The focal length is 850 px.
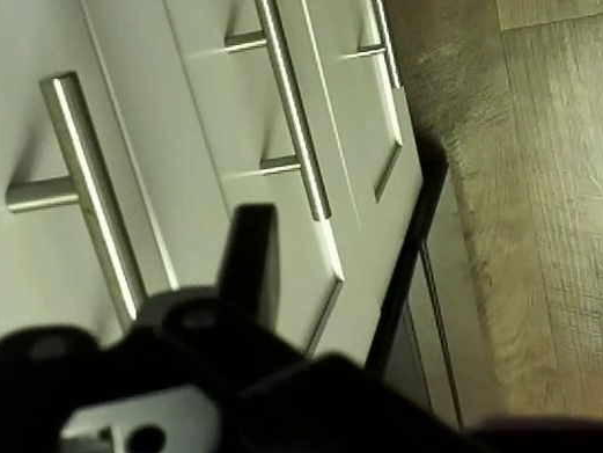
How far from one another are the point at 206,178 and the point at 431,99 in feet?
2.141

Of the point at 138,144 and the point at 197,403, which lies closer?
the point at 197,403

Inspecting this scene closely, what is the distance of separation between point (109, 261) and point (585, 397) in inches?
39.24

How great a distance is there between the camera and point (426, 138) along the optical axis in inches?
41.74

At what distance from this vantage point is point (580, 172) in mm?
1023

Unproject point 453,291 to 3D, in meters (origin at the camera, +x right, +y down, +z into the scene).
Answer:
(0.173, 0.073, 0.963)

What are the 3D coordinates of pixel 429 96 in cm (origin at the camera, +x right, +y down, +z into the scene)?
(16.0, -16.1, 103.7)

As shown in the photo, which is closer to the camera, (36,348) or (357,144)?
(36,348)

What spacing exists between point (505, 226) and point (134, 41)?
780 millimetres

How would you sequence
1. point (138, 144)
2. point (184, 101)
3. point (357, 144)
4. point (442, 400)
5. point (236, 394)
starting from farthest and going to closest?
point (442, 400)
point (357, 144)
point (184, 101)
point (138, 144)
point (236, 394)

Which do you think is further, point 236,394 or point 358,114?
point 358,114

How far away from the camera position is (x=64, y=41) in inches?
12.74

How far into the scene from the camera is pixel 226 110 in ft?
1.553

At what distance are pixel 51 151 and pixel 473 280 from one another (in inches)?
34.51

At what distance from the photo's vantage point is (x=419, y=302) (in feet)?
2.613

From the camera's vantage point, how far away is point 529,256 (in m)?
1.086

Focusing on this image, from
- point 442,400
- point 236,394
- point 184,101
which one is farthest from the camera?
point 442,400

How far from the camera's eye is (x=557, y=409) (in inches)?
45.73

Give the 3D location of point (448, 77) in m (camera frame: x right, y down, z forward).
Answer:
(0.180, -0.183, 1.021)

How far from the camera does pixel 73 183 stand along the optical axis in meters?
0.271

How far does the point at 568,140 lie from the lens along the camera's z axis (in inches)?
39.84

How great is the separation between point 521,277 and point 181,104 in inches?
30.58

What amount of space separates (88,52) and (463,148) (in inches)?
30.33
